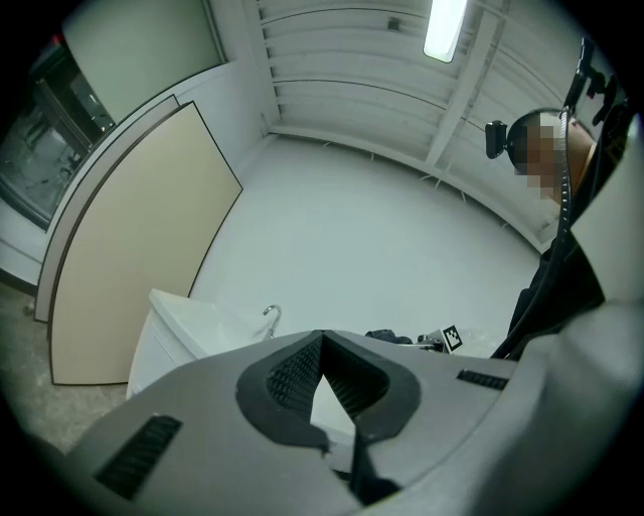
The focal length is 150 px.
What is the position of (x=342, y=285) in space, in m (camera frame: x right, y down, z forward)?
(0.138, 0.200, 1.011)

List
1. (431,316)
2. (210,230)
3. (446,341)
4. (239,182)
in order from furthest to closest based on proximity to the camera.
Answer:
(239,182) > (210,230) > (431,316) > (446,341)

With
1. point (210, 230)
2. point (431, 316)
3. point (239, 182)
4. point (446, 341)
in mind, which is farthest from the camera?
point (239, 182)

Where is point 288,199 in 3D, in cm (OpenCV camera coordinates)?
(-31.0, -52.1, 131.6)

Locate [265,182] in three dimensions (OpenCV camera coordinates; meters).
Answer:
(-0.584, -0.749, 1.410)

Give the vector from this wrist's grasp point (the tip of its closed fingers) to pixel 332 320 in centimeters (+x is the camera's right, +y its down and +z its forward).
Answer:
(5.7, 36.1, 81.4)

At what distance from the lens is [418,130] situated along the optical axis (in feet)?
3.632

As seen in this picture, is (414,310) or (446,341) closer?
(446,341)

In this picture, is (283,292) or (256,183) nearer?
(283,292)

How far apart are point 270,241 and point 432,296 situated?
4.264 feet

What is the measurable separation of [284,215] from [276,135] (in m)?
1.461

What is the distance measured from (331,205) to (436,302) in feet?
3.737

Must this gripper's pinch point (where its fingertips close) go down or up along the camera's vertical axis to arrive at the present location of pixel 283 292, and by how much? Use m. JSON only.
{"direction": "down", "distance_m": 0.197}

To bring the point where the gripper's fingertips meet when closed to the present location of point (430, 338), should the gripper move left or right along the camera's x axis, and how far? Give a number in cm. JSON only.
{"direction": "right", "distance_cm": 24.7}

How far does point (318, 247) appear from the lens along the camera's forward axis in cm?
112.5

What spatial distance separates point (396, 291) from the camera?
98.0cm

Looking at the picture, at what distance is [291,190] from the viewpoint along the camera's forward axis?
4.440 feet

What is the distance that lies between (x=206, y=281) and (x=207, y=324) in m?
0.495

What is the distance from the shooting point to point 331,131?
142.8cm

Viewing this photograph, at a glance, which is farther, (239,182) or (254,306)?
(239,182)

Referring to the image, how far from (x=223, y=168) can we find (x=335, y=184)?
1022mm

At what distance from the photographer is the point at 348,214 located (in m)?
1.236

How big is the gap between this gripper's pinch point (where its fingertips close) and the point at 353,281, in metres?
0.941

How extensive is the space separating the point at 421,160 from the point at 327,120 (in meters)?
1.159

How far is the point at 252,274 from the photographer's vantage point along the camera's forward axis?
1057 millimetres

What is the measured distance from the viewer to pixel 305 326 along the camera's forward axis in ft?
3.002

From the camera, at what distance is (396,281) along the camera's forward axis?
1.008m
